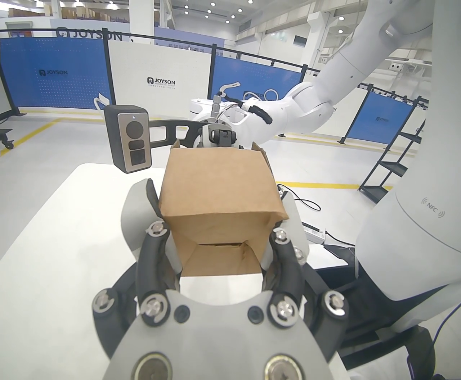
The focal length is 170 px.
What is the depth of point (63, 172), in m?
1.458
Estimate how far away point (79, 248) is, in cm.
33.7
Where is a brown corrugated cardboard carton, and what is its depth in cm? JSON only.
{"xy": [221, 206], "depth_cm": 10.0}
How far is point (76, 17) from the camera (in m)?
2.927
